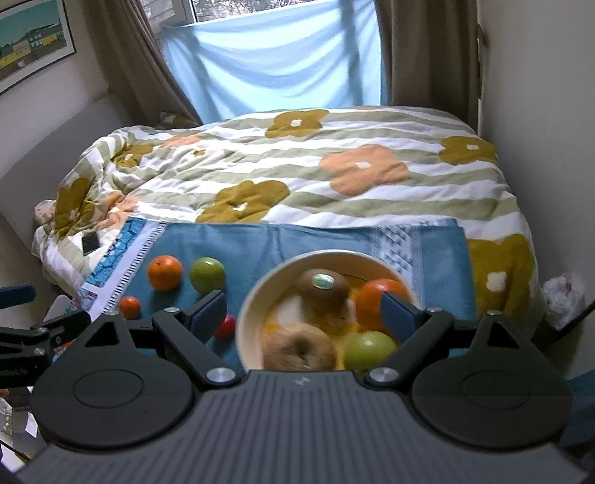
Measured from the camera, the closer of the kiwi at (322,290) and the point at (497,171) is the kiwi at (322,290).
From the lens, the point at (407,276) is about 33.8cm away.
Of the brownish apple at (299,350) and the bowl at (253,298), nearest the camera position is the brownish apple.
